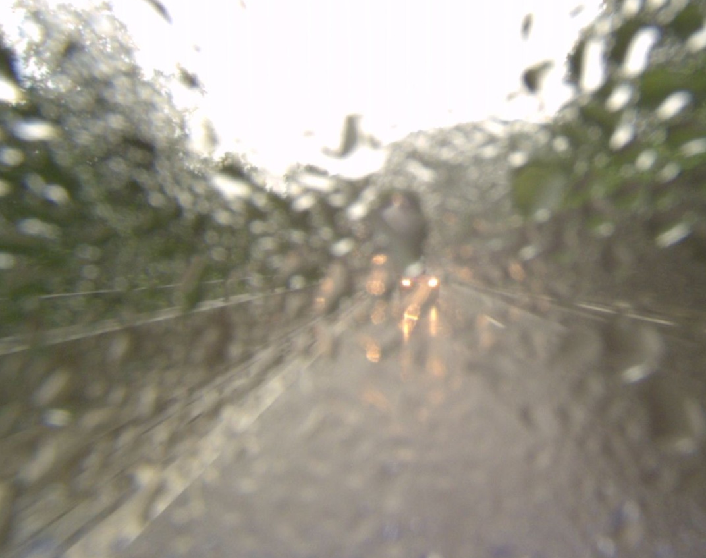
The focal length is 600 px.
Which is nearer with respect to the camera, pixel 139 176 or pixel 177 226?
pixel 139 176

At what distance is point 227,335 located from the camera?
36.8ft

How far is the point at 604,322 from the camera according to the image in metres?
15.7

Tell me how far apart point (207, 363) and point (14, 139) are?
71.7 feet

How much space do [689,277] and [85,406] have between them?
15.9 meters

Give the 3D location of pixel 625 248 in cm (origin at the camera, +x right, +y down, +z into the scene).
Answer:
(1066, -118, 2221)

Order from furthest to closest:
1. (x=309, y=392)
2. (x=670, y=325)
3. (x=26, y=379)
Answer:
(x=670, y=325) → (x=309, y=392) → (x=26, y=379)

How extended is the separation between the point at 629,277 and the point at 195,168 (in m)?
35.4

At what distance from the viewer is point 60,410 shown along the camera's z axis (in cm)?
600

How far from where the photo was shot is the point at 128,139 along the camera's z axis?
130 ft

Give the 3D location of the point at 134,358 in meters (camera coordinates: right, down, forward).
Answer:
(-2.51, 0.93, 7.38)

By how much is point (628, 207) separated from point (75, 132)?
87.7 feet

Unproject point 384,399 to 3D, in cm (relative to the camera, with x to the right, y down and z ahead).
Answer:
(42, 144, 721)

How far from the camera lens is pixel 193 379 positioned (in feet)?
27.7

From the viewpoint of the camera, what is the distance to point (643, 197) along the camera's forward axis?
72.2 ft

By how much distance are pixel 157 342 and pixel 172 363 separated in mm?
599

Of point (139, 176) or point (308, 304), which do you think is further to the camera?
point (139, 176)

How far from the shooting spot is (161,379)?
325 inches

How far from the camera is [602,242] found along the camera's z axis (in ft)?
83.7

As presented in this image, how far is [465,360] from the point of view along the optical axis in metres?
9.74

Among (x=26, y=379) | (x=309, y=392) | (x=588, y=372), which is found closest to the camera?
(x=26, y=379)

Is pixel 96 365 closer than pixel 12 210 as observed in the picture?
Yes

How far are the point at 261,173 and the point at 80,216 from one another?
47605mm
